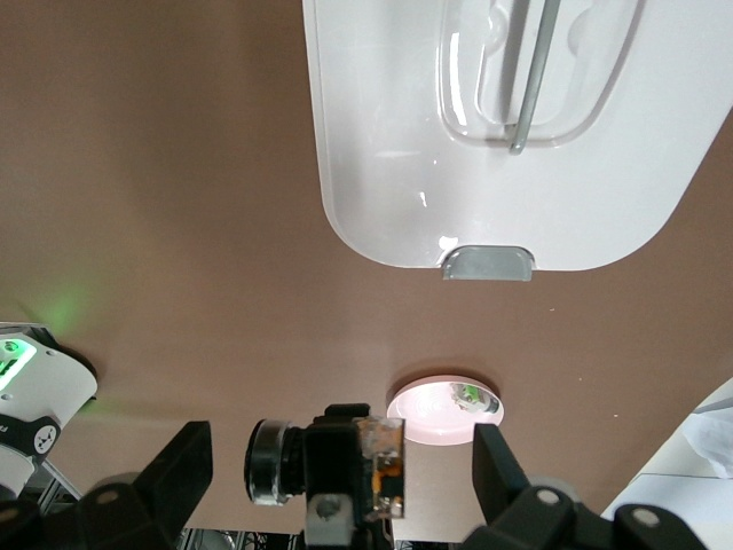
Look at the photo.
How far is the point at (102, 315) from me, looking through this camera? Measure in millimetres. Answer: 609
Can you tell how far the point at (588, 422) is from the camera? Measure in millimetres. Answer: 740
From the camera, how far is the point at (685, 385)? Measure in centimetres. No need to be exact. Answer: 66
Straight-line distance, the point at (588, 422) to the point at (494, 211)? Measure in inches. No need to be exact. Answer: 24
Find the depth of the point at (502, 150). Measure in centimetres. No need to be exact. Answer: 27
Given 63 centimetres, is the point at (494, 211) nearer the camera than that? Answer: Yes
